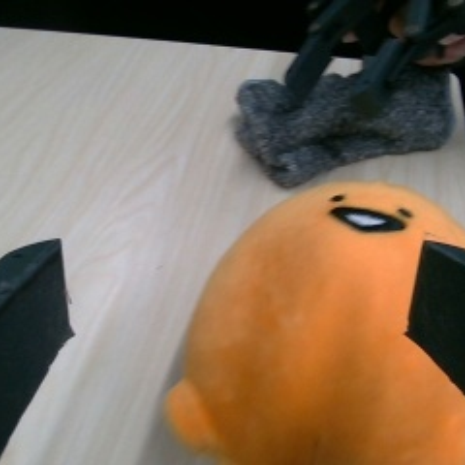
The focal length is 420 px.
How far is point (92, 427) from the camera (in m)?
0.213
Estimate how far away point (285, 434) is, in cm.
13.5
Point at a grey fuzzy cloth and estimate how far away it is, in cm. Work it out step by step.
Position in the image: (310, 138)
Opposite edges: (237, 136), (455, 117)
Size in pixels = √((455 − 237)² + (136 − 117)²) = 219 px
Real size ≈ 17.6 cm
Depth = focal length × real size ÷ size in pixels = 420 × 17.6 ÷ 219 = 33.8 cm
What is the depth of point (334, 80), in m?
0.334
